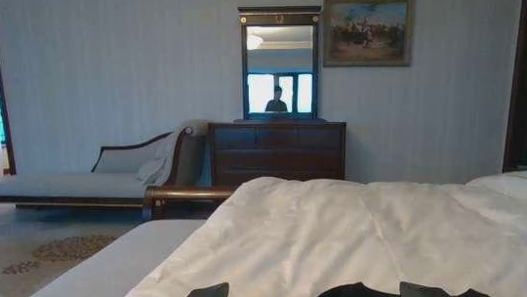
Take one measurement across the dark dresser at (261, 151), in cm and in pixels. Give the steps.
Real size ~ 114.0 cm
Endpoints: (210, 154), (345, 147)
Size in the image = sqrt((345 - 210)**2 + (154 - 147)**2) = 135 px
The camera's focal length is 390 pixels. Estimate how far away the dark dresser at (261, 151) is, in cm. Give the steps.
Distance from the camera = focal length * real size / size in the image = 390 * 114.0 / 135 = 329.3 cm
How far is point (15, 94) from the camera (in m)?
3.719
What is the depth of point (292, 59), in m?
3.524
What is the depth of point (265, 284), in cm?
69.5
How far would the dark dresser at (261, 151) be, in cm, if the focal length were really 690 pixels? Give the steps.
Distance from the camera = focal length * real size / size in the image = 690 * 114.0 / 135 = 582.7 cm
